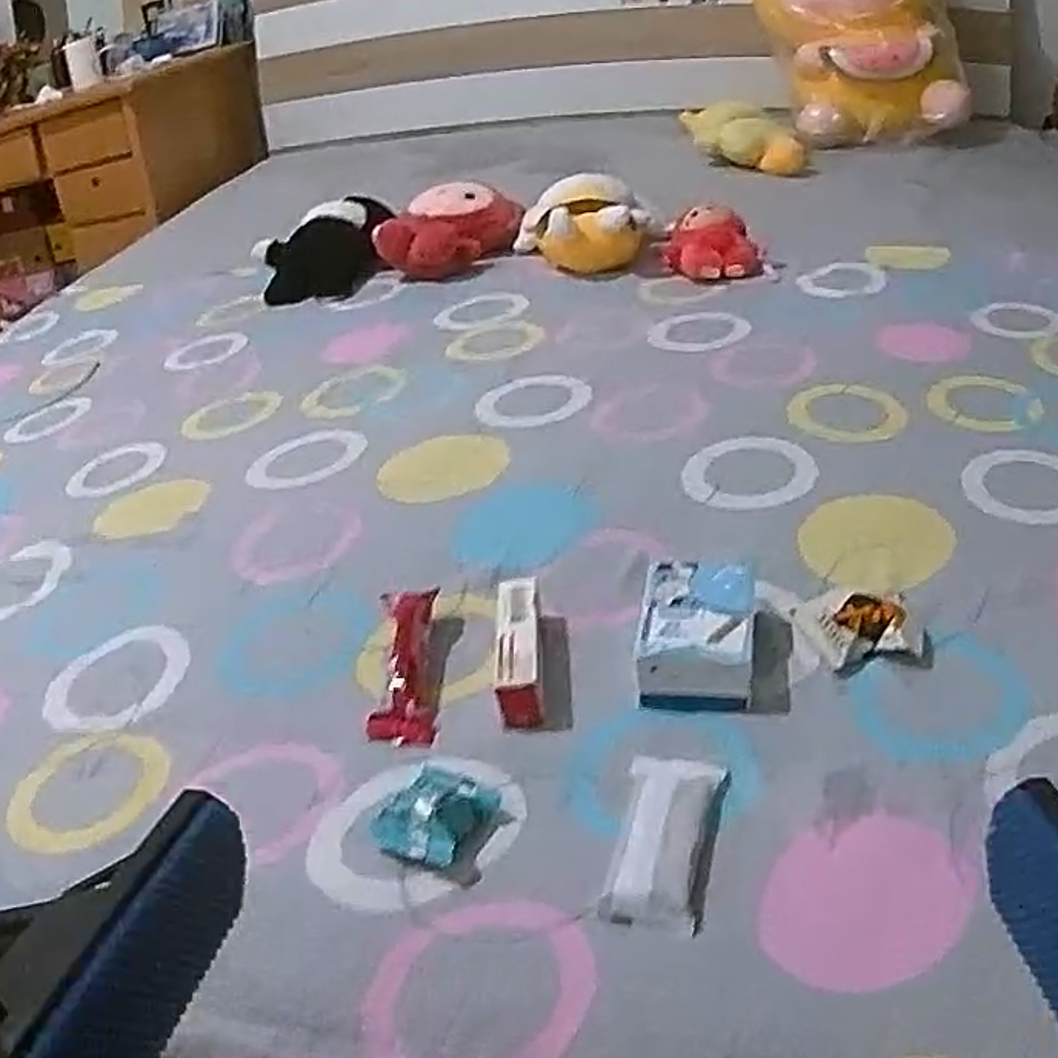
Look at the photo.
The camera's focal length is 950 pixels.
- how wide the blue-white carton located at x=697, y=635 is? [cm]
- Somewhere near 6.4 cm.
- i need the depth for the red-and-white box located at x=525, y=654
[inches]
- 20.9 in from the camera.
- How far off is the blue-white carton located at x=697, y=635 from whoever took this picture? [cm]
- The camera is 51.9 cm from the blue-white carton located at x=697, y=635.
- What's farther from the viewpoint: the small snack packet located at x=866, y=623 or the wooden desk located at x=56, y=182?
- The wooden desk is the farther one.
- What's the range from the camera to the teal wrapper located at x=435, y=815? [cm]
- The depth is 43.6 cm.
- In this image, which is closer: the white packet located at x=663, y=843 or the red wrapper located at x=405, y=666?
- I'd say the white packet.
